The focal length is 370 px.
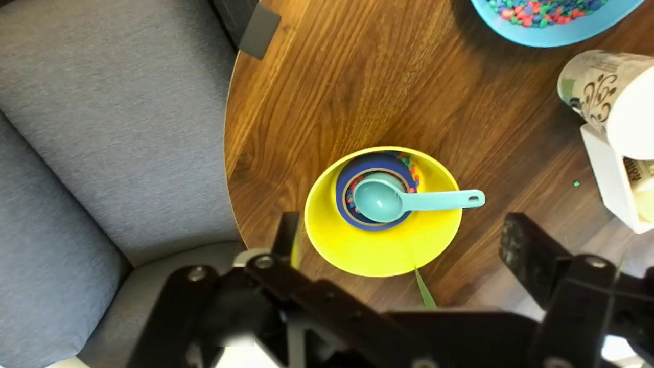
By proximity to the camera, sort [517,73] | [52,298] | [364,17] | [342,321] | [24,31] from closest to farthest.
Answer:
[342,321] < [364,17] < [517,73] < [24,31] < [52,298]

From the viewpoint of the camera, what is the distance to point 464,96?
422 millimetres

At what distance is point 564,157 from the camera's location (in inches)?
18.16

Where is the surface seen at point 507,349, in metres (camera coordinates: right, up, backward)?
(0.039, -0.036, -0.082)

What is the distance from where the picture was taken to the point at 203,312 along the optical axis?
0.303 ft

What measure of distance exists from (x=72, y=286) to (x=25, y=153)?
17.35 inches

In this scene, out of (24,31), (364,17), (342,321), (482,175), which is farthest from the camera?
(24,31)

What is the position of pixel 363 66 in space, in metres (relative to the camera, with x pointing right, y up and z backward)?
(0.037, 0.129, -0.406)

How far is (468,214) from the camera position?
0.504 meters

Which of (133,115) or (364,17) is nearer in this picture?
(364,17)

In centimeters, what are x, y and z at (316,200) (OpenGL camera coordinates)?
(-1.5, -1.7, -43.4)

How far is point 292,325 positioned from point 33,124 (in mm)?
1365

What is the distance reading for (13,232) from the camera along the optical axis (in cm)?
107.9

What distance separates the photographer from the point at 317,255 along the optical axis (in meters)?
0.555

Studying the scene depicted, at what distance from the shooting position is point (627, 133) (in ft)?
1.056

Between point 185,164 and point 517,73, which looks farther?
point 185,164

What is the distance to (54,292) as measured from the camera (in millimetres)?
1163

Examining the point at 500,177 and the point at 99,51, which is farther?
the point at 99,51

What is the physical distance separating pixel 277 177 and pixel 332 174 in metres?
0.080

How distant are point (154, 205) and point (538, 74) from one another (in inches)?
47.21

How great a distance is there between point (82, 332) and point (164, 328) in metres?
1.466

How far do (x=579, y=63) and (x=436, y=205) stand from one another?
0.205m

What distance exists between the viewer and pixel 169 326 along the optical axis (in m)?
0.087
